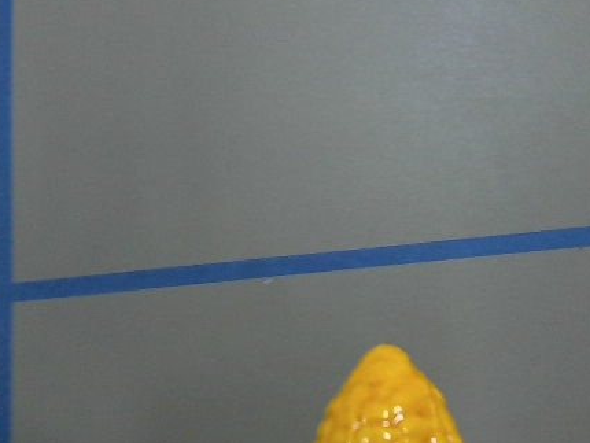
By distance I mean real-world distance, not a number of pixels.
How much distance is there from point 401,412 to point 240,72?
250mm

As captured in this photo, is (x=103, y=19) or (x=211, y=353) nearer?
(x=211, y=353)

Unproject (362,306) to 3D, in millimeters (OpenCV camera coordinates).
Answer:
(34, 43, 314)

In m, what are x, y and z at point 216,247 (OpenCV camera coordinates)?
(-0.041, 0.014, 0.330)

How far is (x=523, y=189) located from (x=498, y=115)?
4.3 centimetres

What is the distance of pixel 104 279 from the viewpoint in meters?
0.332

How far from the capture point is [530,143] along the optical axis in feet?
1.079

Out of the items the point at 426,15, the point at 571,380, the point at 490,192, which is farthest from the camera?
the point at 426,15

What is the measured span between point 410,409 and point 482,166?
0.203 metres

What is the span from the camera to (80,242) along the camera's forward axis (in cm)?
33.9

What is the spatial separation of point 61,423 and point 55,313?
55mm

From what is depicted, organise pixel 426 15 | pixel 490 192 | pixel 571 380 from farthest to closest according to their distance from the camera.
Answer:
pixel 426 15 > pixel 490 192 > pixel 571 380

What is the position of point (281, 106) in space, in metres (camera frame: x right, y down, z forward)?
(-0.007, -0.063, 0.349)

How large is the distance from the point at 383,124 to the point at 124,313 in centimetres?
16.8

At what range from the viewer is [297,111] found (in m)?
0.347

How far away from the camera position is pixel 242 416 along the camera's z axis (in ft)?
1.003

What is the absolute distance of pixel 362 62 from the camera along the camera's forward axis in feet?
1.155

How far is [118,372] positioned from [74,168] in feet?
0.372

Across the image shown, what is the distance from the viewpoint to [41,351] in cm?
32.4

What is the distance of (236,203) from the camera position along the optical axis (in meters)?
0.336

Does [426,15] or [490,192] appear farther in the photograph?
[426,15]

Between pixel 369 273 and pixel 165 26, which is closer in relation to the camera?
pixel 369 273

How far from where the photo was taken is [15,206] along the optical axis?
0.348m
